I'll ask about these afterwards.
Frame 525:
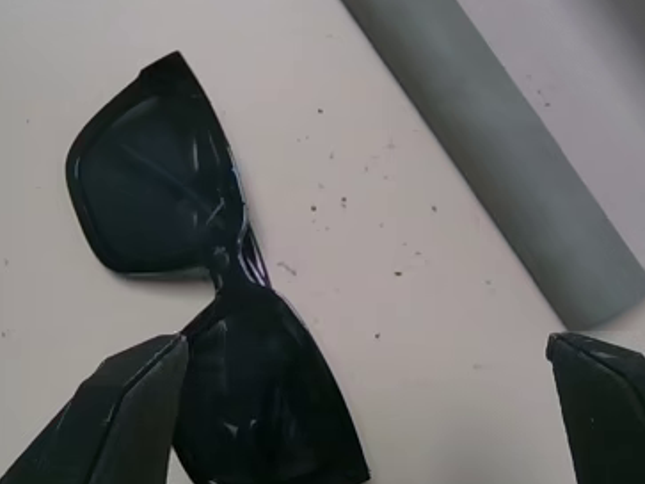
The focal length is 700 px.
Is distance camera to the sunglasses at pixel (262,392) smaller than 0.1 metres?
No.
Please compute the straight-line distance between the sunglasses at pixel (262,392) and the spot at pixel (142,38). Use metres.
0.123
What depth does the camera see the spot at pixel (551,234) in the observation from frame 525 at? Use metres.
0.231
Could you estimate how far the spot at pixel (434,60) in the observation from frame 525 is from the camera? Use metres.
0.239
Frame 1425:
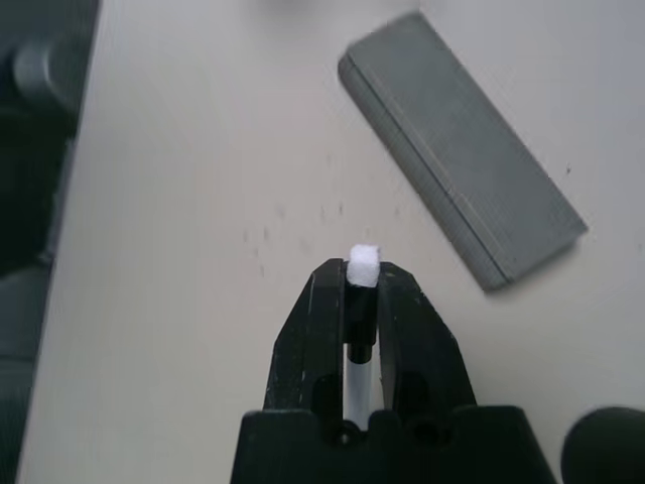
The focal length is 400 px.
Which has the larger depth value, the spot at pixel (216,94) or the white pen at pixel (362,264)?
spot at pixel (216,94)
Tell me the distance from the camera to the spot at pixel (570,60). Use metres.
0.243
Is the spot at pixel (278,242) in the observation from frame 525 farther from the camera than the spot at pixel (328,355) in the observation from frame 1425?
Yes.
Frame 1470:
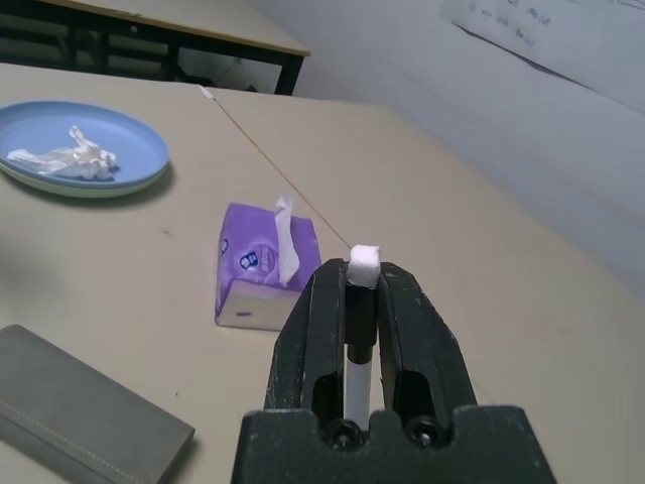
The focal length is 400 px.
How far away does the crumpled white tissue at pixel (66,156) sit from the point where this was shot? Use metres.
0.426
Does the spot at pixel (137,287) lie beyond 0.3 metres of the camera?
Yes.
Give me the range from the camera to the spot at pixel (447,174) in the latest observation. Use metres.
0.980
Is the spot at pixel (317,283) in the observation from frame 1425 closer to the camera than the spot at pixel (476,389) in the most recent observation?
Yes.
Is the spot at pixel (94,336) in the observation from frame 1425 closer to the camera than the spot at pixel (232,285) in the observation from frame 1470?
Yes.
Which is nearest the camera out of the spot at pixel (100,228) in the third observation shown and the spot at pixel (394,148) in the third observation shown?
spot at pixel (100,228) in the third observation shown
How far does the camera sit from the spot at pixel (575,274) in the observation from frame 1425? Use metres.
0.216
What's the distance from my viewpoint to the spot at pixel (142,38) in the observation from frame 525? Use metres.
0.236
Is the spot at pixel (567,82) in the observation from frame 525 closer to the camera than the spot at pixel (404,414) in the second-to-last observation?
No.
